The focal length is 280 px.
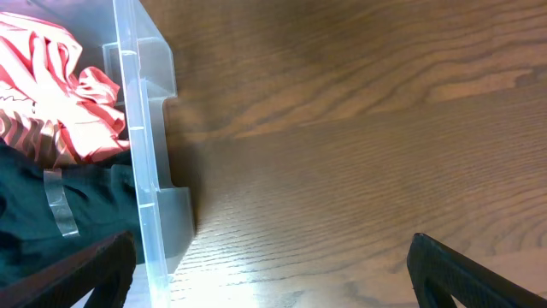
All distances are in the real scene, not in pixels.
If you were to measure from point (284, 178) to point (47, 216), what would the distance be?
22.1cm

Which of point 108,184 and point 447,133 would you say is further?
point 447,133

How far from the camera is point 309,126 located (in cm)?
31.3

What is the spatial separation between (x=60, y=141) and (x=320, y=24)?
293mm

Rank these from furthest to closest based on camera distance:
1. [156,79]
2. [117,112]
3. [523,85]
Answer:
1. [523,85]
2. [117,112]
3. [156,79]

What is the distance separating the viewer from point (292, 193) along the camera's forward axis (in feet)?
1.024

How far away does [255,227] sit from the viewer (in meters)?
0.313

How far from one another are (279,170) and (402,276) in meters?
0.181

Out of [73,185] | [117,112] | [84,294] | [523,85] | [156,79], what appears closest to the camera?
[84,294]

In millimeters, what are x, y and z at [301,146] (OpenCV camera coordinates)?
(34, -7, 313)

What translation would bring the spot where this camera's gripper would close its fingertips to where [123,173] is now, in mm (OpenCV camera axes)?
(-126, -17, 141)

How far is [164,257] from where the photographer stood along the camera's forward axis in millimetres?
183

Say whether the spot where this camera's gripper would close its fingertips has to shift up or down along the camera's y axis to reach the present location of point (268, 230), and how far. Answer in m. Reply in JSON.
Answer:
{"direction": "down", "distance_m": 0.053}

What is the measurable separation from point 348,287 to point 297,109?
207mm

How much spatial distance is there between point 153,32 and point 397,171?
29.0cm

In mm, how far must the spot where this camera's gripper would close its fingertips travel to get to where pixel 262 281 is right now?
242

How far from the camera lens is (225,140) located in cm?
31.6

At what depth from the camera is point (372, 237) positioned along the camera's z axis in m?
0.309

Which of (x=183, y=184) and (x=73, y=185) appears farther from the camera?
(x=183, y=184)

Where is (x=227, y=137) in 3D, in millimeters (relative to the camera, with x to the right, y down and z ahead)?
(-49, -18, 316)

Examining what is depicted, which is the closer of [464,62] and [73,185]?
[73,185]

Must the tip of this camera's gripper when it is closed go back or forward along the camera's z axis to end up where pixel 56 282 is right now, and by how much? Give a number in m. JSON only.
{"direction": "back", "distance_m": 0.034}

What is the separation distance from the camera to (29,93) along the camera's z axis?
24.5 cm

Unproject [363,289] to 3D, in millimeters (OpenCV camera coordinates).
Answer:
(104, 153, 308)

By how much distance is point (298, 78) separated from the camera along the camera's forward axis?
31.5 centimetres

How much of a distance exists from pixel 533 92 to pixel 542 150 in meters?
0.064

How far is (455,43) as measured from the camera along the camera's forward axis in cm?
31.0
